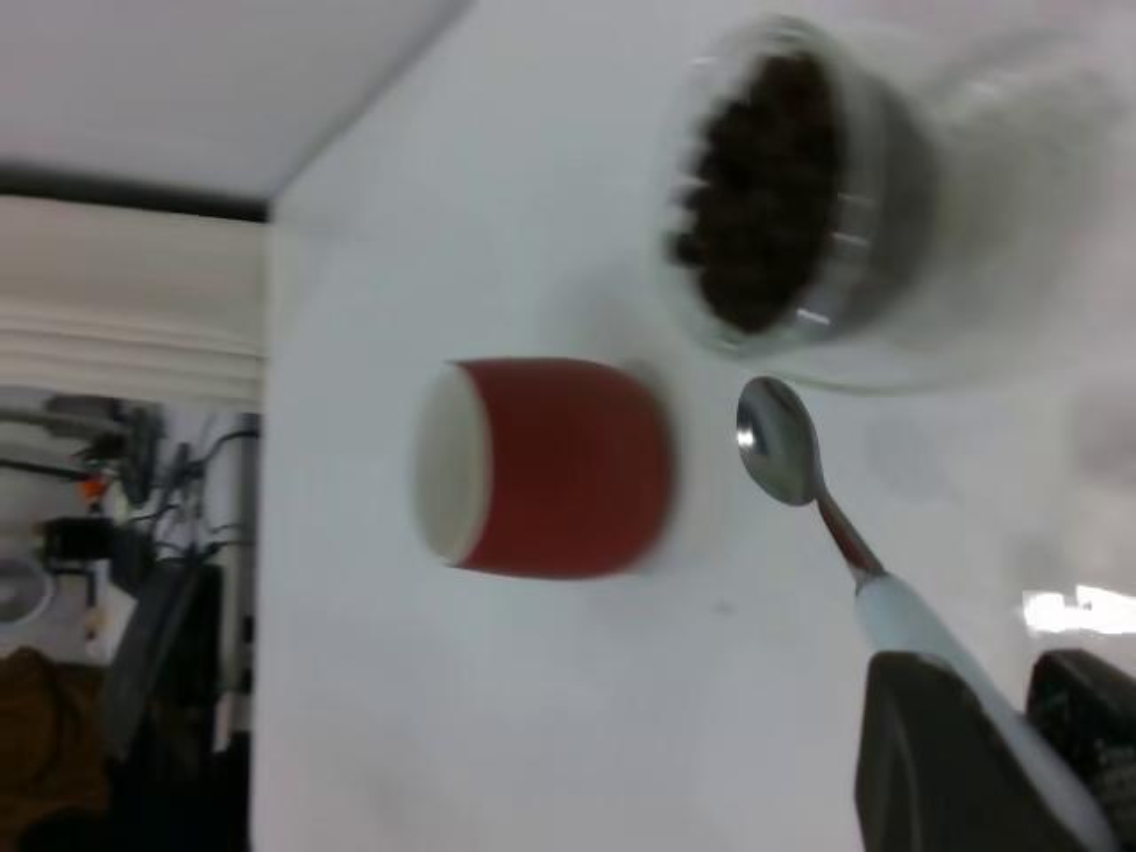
(1) Any idea how wide the red cup is?
1: 10.9 cm
2: 5.6 cm
3: 21.3 cm
4: 2.9 cm
Solution: 1
(2) Depth estimate for the red cup, please.
1: 83.2 cm
2: 40.4 cm
3: 19.6 cm
Solution: 2
(3) What's the z-distance of the beans from the camera?
1: 74.5 cm
2: 18.1 cm
3: 29.0 cm
4: 46.5 cm
Solution: 3
